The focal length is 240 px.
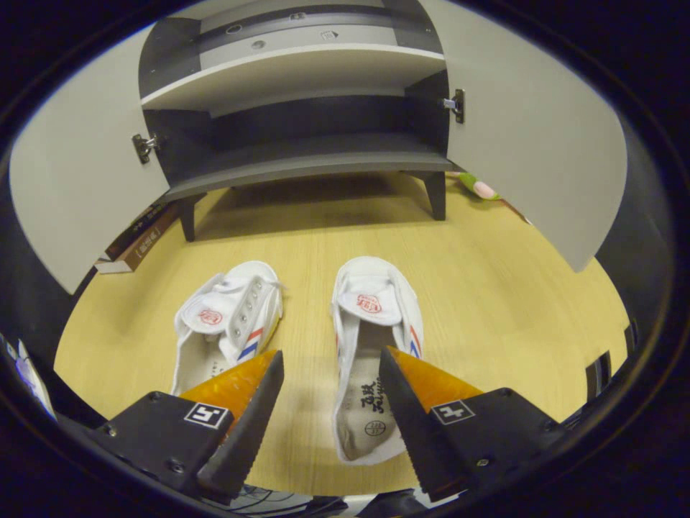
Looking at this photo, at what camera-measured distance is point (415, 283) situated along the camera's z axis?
0.934ft

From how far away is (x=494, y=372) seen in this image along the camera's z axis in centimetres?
18.1

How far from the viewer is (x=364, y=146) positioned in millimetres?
359

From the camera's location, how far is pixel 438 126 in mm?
298

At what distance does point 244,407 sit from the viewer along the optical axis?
7.4 cm

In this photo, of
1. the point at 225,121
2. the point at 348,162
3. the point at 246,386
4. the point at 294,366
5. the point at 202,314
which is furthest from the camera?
the point at 225,121

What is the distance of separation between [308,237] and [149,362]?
12.82 inches

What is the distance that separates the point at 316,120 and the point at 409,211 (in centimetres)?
33.9

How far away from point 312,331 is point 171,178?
368mm

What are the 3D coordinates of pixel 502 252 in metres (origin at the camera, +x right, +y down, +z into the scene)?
(0.261, -0.013, 0.318)

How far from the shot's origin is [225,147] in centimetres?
47.1

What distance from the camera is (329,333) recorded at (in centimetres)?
23.7

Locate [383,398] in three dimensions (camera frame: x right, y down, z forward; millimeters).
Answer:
(38, 140, 169)

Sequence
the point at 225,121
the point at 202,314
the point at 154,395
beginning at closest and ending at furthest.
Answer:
1. the point at 154,395
2. the point at 202,314
3. the point at 225,121

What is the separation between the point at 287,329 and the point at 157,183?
32.2 cm

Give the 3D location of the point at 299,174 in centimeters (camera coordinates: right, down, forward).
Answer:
(-6.0, -13.1, 29.0)

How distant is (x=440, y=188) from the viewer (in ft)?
1.140

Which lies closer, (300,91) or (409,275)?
(409,275)

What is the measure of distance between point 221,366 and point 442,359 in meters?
0.227

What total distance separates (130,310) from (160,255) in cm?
15.2

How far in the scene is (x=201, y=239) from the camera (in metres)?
0.381

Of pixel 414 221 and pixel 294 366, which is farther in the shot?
pixel 414 221
